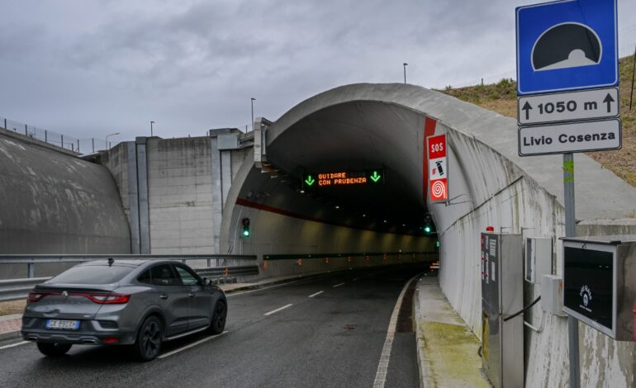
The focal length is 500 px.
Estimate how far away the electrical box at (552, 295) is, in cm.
384.4
